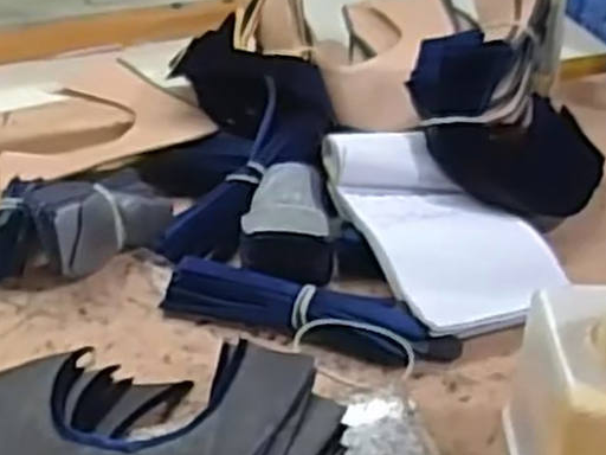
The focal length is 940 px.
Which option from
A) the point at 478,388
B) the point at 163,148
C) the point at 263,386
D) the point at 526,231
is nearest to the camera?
the point at 263,386

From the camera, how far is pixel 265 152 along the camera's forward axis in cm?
82.7

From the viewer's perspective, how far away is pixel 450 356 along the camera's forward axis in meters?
0.706

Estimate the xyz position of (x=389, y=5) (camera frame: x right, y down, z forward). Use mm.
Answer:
(91, -234, 999)

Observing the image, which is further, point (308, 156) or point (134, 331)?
point (308, 156)

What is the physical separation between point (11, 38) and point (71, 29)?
72 mm

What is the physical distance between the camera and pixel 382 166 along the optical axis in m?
0.822

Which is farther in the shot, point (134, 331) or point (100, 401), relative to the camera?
point (134, 331)

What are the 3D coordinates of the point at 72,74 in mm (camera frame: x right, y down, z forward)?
(-253, -169, 1012)

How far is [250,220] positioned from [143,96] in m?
0.281

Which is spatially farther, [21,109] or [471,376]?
[21,109]

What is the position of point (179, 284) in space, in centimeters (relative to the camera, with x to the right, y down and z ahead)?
(-9.8, 4.5, 73.8)

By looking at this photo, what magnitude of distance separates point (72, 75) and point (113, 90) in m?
0.061

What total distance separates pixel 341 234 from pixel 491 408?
0.203 meters

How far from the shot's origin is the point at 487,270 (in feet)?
2.404

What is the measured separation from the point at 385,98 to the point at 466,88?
0.248 feet

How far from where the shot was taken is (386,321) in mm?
709

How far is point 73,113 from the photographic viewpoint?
3.112ft

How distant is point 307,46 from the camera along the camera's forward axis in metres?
0.961

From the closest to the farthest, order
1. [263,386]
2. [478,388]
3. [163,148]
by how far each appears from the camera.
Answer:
1. [263,386]
2. [478,388]
3. [163,148]

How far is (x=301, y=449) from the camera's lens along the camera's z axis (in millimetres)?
576

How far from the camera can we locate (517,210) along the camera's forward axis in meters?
0.801

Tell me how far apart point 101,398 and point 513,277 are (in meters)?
0.317
